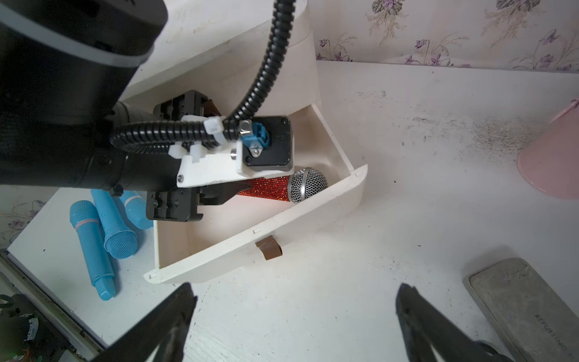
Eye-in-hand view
The pulled-out drawer at pixel [250, 238] lies to the gripper's left.
The flat grey case at pixel [526, 310] lies to the gripper's right.
Looking down the gripper's axis, the fingertips are behind the pulled-out drawer at pixel [250, 238] by 11 centimetres.
The gripper's remaining advance to be level with the flat grey case at pixel [526, 310] is 8 centimetres.
